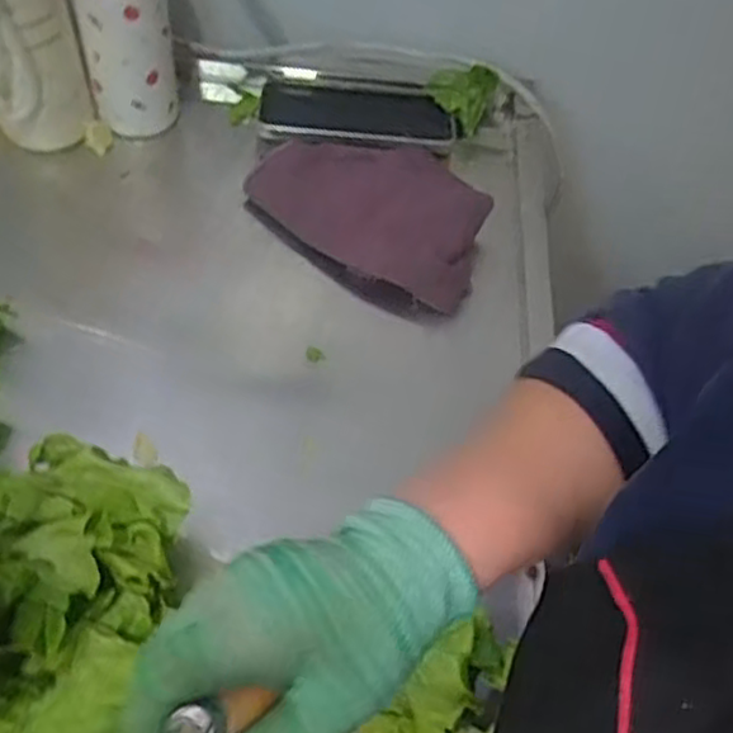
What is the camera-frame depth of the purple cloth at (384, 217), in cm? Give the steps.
Edge pixels: (270, 149), (469, 292)
Physical size across the view ≈ 18.8 cm
Apparent size = √((469 - 270)² + (292 - 149)²) = 245 px
Focal length ≈ 840 px
Distance = focal length · physical size / apparent size = 840 · 18.8 / 245 = 64.5 cm
